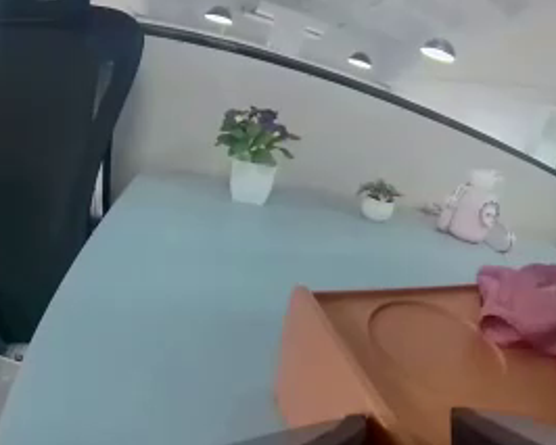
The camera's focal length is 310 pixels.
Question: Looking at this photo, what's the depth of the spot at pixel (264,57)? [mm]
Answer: 586 millimeters

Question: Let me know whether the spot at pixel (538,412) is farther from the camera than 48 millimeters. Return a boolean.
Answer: true

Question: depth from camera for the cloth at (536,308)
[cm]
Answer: 15 centimeters

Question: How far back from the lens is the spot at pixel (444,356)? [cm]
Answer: 14 centimeters

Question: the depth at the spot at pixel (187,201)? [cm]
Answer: 50 centimeters

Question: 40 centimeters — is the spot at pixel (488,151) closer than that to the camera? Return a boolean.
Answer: false

